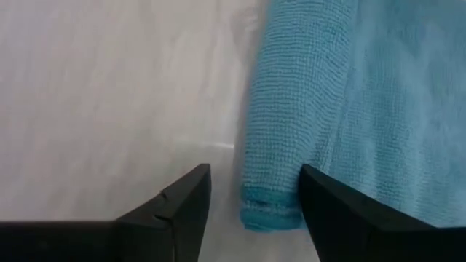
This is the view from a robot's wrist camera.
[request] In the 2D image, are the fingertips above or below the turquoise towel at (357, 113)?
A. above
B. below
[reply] B
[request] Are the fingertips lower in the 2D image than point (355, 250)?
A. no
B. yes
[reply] A
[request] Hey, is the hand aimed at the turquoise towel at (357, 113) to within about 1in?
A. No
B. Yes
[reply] A
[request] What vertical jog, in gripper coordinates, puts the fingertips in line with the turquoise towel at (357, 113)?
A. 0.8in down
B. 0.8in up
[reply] B
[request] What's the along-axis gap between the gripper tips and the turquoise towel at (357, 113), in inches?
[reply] 1.0in
